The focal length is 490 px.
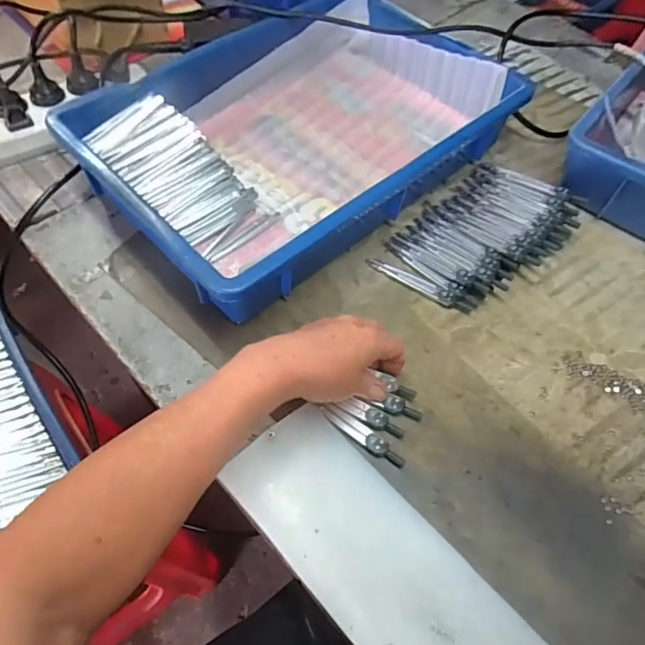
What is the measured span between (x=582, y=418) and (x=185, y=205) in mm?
409

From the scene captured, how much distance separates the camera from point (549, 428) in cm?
40.8

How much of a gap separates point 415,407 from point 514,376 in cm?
9.7

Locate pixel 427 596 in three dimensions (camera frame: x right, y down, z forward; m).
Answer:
(0.071, 0.185, 0.324)

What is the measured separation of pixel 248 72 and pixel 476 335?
40.3 cm

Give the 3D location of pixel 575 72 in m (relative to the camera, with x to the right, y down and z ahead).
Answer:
(0.339, -0.334, 0.677)

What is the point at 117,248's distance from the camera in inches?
19.11

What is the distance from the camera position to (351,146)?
573 mm

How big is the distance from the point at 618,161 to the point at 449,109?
8.34 inches

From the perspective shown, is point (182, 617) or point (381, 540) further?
point (182, 617)

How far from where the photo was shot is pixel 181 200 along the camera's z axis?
1.563 feet

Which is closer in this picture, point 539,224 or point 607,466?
point 607,466

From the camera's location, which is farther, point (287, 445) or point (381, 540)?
point (287, 445)

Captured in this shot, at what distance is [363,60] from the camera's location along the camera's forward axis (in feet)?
2.15

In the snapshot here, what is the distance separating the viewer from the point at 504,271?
1.567ft

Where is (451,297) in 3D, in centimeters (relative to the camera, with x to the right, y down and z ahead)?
(12.2, -2.3, 46.7)

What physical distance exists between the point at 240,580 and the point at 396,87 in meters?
0.84

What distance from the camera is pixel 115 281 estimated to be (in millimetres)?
463

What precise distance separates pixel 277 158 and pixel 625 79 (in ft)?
1.27

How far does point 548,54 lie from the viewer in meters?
0.70

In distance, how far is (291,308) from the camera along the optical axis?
18.10 inches

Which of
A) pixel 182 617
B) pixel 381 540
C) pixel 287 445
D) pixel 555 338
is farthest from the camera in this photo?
pixel 182 617

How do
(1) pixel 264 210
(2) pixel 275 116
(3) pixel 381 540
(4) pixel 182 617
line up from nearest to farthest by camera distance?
(3) pixel 381 540
(1) pixel 264 210
(2) pixel 275 116
(4) pixel 182 617
